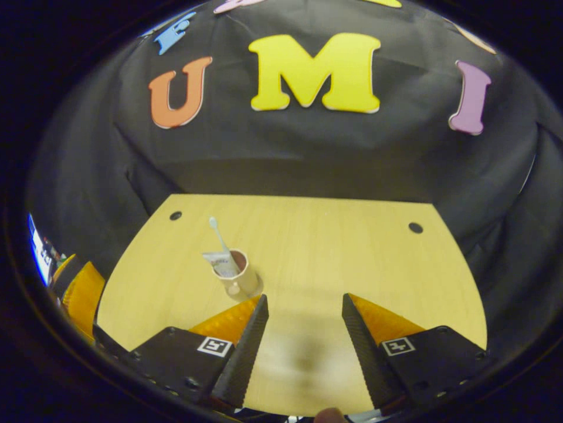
Query: The spot at (x=380, y=258): more than 20 centimeters from the lens or not? Reply YES or NO.
Result: YES
Query: Depth to the spot at (x=341, y=290), please. (in centimetres) A rough figure will do. Just the number.
Result: 33
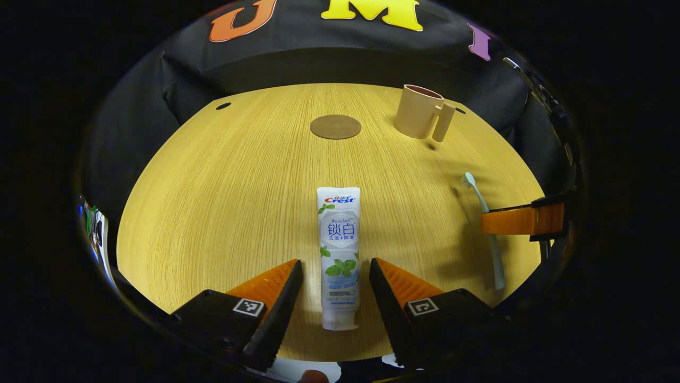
Query: The spot at (x=337, y=315): more than 4 centimeters from the lens or not? Reply YES or NO.
Result: YES
Query: Depth to the spot at (x=409, y=119), please. (in centimetres) A rough figure will do. Just the number.
Result: 24
